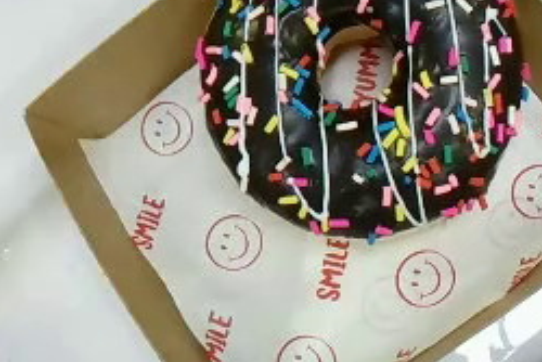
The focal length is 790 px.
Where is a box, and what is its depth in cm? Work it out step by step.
Position in the image: (148, 53)
Edge pixels: (126, 307), (540, 2)
Apparent span = √((540 - 126)² + (307 - 2)²) = 514 px
Actual span ≈ 15.0 cm
Depth = focal length × actual span / apparent span = 790 × 15.0 / 514 = 23.1 cm
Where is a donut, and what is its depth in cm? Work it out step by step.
Position in the image: (389, 163)
Edge pixels: (206, 107), (521, 49)
Apparent span = √((521 - 206)² + (107 - 49)²) = 320 px
Actual span ≈ 8.9 cm
Depth = focal length × actual span / apparent span = 790 × 8.9 / 320 = 22.0 cm
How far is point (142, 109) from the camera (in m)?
0.256
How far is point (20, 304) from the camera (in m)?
0.254
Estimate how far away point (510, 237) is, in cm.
23.2
